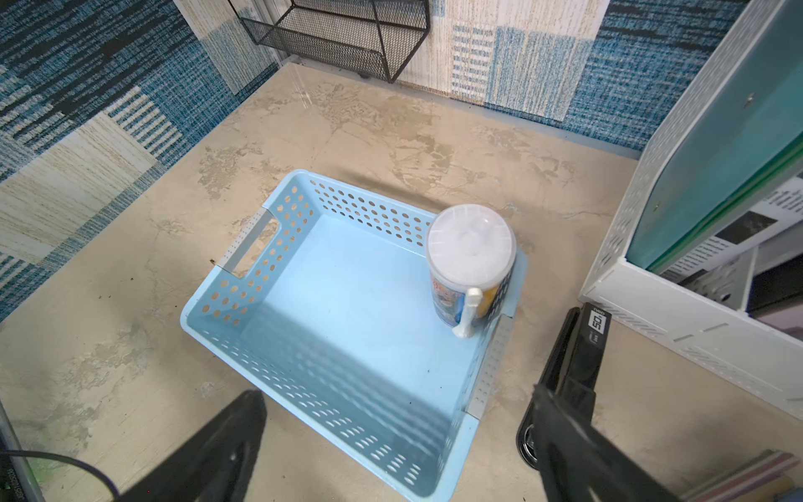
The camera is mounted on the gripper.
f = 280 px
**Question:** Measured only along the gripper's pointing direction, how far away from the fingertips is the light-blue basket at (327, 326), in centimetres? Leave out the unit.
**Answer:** 20.9

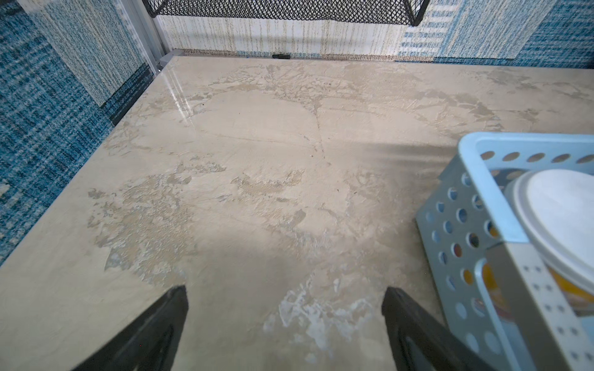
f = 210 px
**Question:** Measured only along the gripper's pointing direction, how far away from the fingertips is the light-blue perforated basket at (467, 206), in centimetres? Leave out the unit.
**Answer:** 3.3

